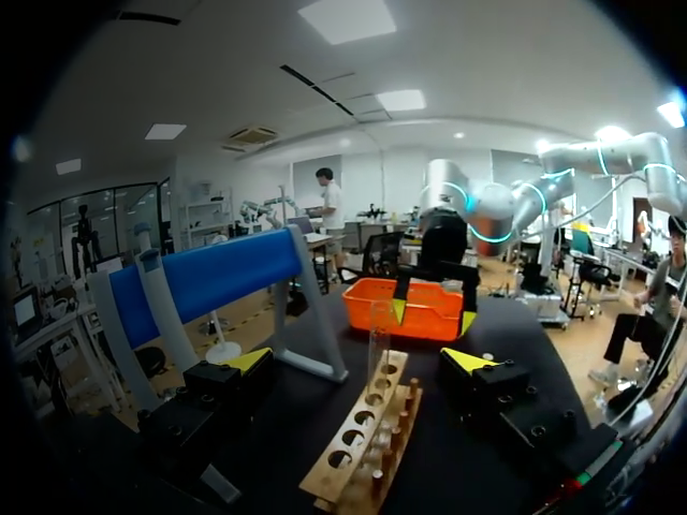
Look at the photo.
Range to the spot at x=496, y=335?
0.47 meters
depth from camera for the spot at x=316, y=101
2.50 meters
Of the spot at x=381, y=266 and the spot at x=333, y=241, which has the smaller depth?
The spot at x=381, y=266
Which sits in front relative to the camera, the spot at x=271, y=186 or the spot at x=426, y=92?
The spot at x=426, y=92
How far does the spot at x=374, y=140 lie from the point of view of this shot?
4.16 meters
